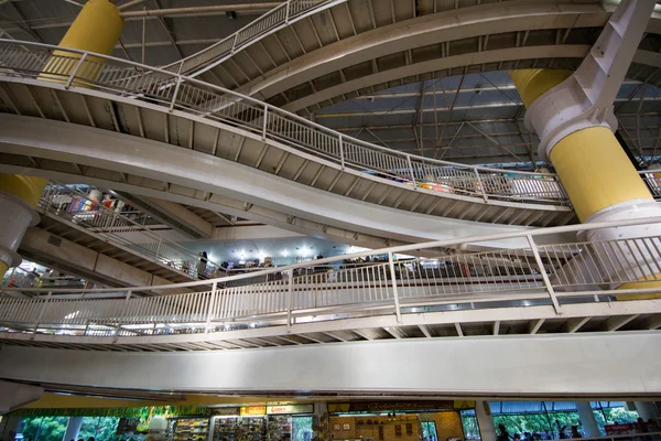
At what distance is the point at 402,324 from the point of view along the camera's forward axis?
16.2ft

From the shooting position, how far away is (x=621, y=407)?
55.3ft

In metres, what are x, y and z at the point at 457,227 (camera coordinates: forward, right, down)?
(10.40, 4.15, 0.23)

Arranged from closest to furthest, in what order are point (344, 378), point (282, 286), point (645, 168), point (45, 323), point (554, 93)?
point (344, 378) → point (282, 286) → point (45, 323) → point (554, 93) → point (645, 168)

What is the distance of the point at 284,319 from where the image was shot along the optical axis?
6.20 m

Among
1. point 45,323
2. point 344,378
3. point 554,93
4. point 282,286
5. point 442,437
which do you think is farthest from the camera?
point 442,437

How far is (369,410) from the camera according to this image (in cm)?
1308

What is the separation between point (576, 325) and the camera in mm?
4758

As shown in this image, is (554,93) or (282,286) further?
(554,93)

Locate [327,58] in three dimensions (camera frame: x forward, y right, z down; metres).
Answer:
(10.48, -0.09, -5.31)

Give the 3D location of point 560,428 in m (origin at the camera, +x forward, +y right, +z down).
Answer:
(15.34, 11.06, 10.00)

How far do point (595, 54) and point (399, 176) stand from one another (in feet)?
21.7

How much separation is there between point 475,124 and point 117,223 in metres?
24.0

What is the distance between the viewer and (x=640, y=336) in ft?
15.1

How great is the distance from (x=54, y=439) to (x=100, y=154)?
22.3 metres

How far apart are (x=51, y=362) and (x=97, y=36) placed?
11.2m

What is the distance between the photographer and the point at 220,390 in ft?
21.2

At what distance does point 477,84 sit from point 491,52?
10884mm

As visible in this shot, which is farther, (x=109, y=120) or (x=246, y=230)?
(x=246, y=230)

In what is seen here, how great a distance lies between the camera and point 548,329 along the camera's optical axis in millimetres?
5309

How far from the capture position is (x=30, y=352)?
842cm

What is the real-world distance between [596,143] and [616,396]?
6860 millimetres

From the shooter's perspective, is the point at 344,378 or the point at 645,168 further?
the point at 645,168
